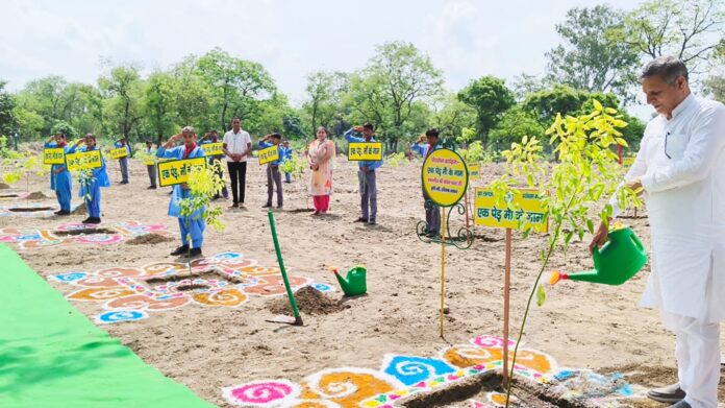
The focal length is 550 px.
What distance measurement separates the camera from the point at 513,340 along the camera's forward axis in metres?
4.44

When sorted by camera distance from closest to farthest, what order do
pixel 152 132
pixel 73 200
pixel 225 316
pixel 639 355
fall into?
1. pixel 639 355
2. pixel 225 316
3. pixel 73 200
4. pixel 152 132

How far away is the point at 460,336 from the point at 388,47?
169 feet

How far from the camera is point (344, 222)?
1117 cm

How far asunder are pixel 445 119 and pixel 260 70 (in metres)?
21.3

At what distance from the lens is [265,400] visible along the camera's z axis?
3.44m

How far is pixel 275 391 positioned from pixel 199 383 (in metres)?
0.55

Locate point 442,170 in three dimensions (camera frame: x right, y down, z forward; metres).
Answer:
(0.65, -0.27, 4.45)

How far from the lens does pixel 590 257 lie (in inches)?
306

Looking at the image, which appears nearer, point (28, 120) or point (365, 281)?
point (365, 281)

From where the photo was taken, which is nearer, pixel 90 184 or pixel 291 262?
pixel 291 262

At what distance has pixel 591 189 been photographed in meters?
2.56

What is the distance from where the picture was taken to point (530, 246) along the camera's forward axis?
29.0 ft

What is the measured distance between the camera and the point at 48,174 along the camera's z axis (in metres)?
23.7

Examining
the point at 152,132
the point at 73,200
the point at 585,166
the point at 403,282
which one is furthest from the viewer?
the point at 152,132

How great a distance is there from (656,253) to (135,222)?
391 inches

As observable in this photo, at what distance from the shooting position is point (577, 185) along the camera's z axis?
2604 millimetres

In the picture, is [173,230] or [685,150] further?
[173,230]

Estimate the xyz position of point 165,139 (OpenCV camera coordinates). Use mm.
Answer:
(-18602, -6086, 51688)

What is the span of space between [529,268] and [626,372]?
3613mm

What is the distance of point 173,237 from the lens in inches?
362

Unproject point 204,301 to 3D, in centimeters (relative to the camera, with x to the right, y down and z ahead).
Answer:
(-163, 100, 566)

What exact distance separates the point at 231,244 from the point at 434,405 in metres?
5.87
